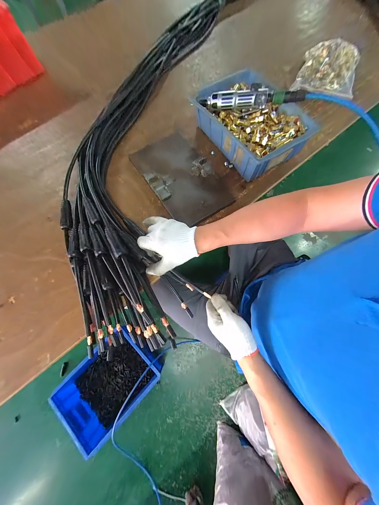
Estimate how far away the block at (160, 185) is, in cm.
44.7
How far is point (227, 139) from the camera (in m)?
0.426
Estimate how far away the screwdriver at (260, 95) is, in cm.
42.6
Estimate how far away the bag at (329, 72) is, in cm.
54.2
